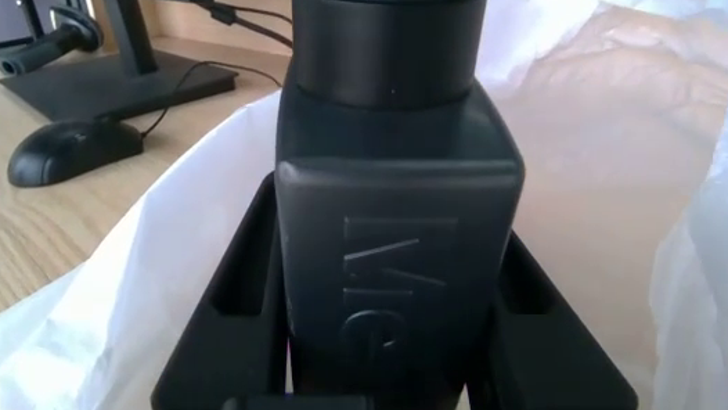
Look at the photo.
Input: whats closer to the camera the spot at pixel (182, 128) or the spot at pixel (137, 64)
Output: spot at pixel (182, 128)
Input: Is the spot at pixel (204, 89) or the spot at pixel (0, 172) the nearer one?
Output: spot at pixel (0, 172)
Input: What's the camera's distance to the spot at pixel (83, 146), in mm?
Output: 323
